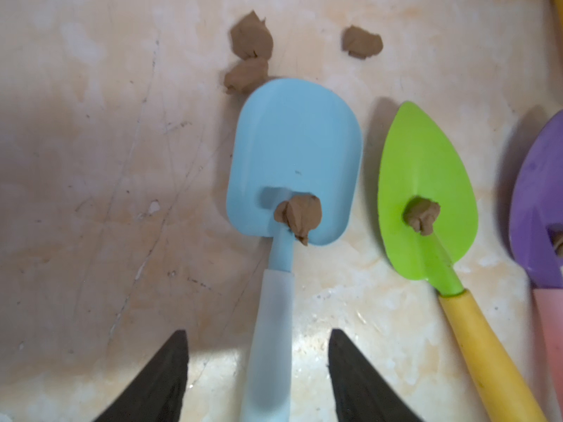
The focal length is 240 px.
Question: what correction lines the end effector up with the blue trowel at (294,160)? horizontal and vertical
I need it in cm. A rough figure will do. Just the number. Count right and down as positive.
Answer: (2, -5)

Question: Determine if the end effector, advanced 10 cm along its pointing direction, would still be short of the green trowel at (425,190). Return a boolean.
Answer: False

Question: Where does the green trowel at (425,190) sit, left or right, with respect to the gripper?
Answer: right

Question: In this wrist-cam shot, should you move up or down to point straight at the green trowel at (425,190)?
Answer: up

Question: tcp to the blue trowel at (294,160) along the approach axis, how far
I need it in cm. A rough figure will do. Just the number.
Answer: 7

